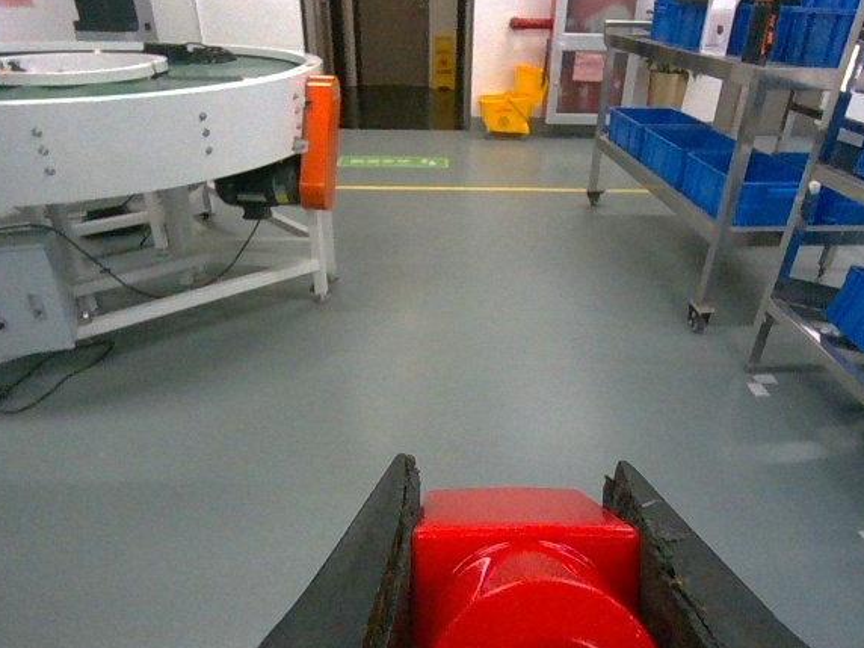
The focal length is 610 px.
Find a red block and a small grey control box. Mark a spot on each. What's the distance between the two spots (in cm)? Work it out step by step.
Red block: pixel (526, 574), depth ≈ 7.0 cm
Small grey control box: pixel (15, 302), depth ≈ 164.3 cm
Gap across the image ≈ 119.6 cm
Depth gap = 164.3 - 7.0 = 157.3 cm
Total distance = √(gap across the image² + depth gap²) = √(119.6² + 157.3²) = 197.6 cm
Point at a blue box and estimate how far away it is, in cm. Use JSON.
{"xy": [768, 209], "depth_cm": 206.9}
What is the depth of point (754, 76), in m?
1.824
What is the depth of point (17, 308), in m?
1.652
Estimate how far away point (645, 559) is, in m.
0.081
